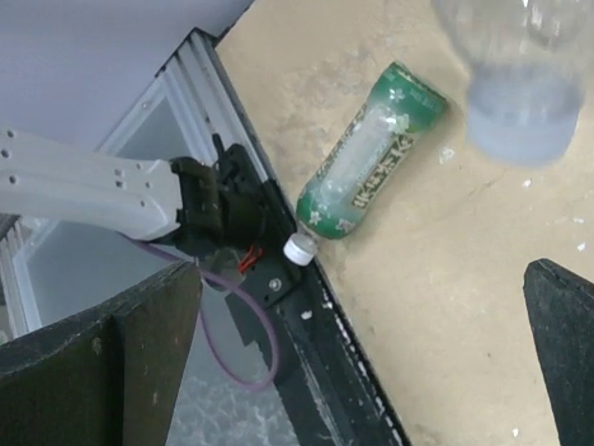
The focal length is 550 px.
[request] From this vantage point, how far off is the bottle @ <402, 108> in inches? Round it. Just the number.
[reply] 19
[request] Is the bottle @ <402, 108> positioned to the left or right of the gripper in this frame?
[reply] right
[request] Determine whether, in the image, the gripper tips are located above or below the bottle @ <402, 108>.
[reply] below
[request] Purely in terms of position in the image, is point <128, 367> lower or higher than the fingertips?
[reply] lower
